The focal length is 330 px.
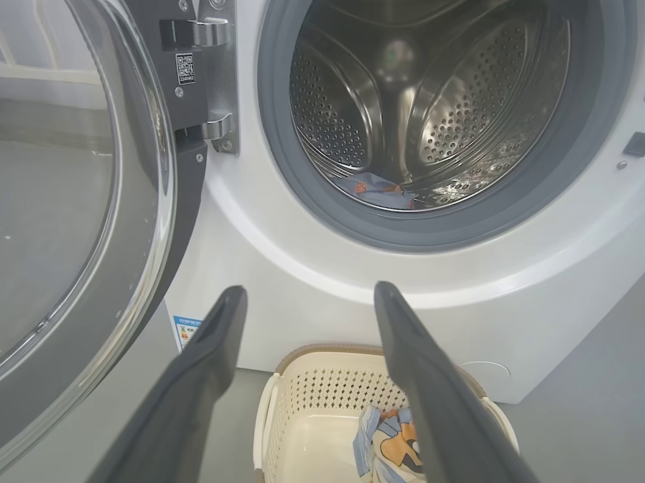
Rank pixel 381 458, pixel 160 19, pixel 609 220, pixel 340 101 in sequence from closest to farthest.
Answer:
pixel 160 19 → pixel 609 220 → pixel 381 458 → pixel 340 101

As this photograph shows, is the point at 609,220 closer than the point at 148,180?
No

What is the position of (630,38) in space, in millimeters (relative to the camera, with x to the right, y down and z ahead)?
(247, -163, 252)

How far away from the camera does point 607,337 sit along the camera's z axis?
28.84 inches

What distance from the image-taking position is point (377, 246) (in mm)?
395

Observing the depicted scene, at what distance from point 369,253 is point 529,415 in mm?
430

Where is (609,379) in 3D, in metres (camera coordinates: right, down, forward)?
(0.560, 0.270, 0.640)

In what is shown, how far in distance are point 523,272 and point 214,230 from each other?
1.185 ft

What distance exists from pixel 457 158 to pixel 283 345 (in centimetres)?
47.1

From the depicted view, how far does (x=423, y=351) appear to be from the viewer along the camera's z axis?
0.08m

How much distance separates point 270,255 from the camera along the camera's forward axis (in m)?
0.39

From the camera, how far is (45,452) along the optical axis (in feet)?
1.38

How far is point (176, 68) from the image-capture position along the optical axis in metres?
0.23

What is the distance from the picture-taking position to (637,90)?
276 mm

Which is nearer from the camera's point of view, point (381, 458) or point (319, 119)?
point (381, 458)

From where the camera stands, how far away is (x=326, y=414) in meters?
0.52

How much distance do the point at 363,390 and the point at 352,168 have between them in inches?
15.99

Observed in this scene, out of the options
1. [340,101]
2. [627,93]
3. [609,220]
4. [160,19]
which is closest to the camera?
[160,19]

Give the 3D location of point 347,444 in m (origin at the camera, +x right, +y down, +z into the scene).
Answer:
(0.036, 0.301, 0.496)

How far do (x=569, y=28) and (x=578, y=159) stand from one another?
119mm

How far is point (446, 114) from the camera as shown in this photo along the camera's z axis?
597 mm

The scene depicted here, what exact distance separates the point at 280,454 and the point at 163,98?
44.5 centimetres
